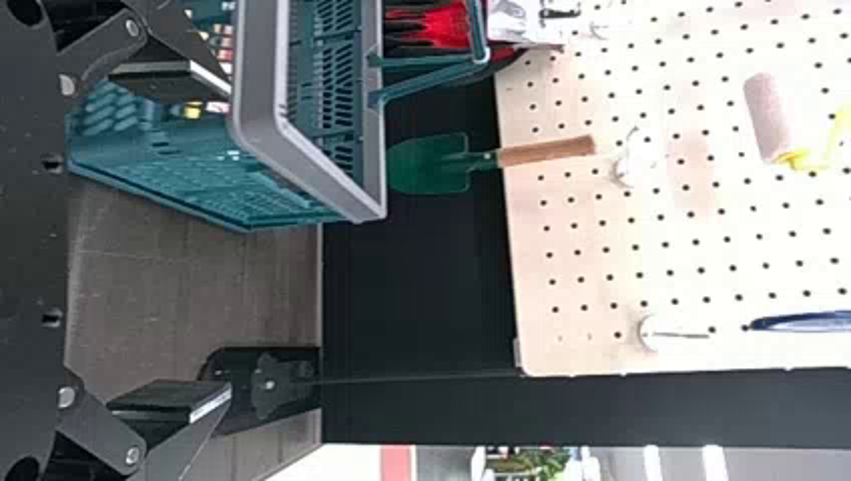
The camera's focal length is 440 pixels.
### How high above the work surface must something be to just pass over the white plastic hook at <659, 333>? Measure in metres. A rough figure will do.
0.44

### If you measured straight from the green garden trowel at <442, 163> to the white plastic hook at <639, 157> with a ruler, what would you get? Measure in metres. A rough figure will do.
0.22

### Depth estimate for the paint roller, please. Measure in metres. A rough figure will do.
0.35

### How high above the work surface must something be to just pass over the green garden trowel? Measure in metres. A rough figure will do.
0.34

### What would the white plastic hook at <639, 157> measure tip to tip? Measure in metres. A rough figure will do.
0.06

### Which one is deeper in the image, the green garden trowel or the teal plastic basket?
green garden trowel

